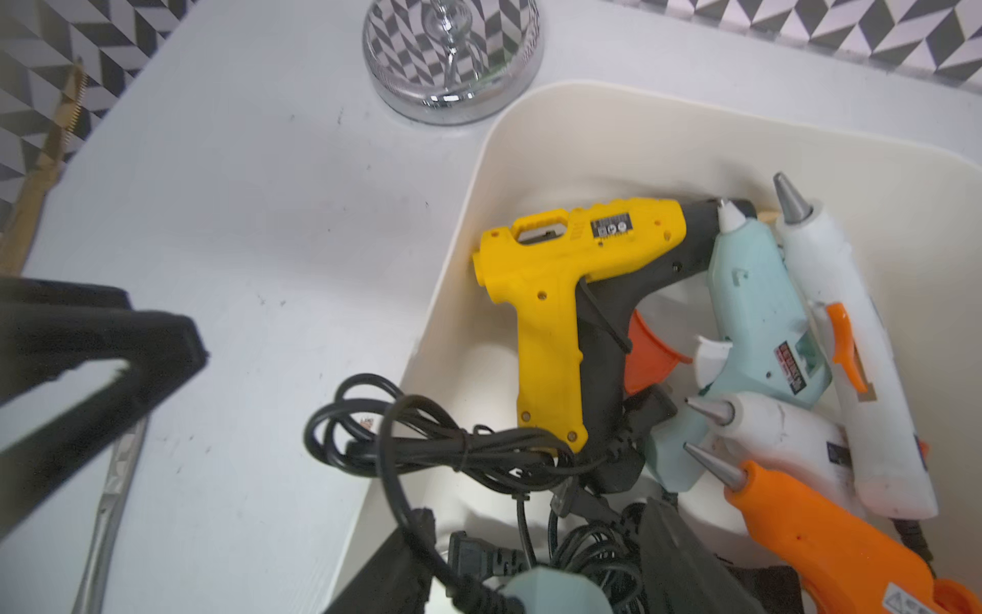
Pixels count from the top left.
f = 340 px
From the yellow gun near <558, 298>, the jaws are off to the left as seen in the photo.
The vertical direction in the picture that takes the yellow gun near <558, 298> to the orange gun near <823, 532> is down.
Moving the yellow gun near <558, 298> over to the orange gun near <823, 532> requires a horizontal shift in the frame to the right.
